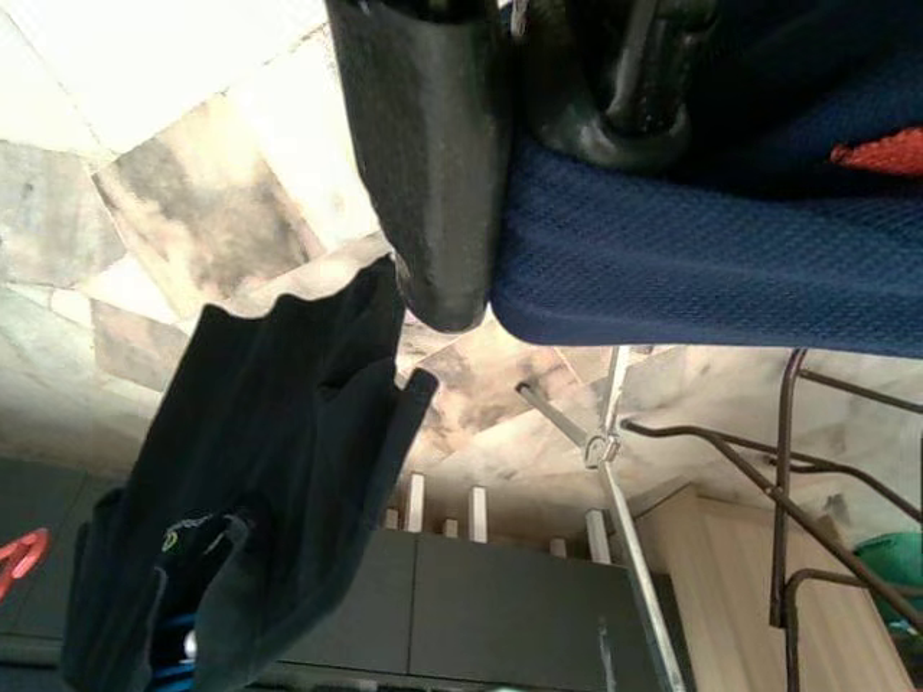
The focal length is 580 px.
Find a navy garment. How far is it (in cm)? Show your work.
Location: (765, 244)
Opposite edges: (511, 178), (897, 178)
Size in the image = 897 - 511 = 386 px
True size ≈ 4.2 cm
Distance = focal length · true size / size in the image = 580 · 4.2 / 386 = 6.3 cm
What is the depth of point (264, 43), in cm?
76.2
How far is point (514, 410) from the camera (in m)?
1.379
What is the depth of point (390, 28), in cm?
5.9
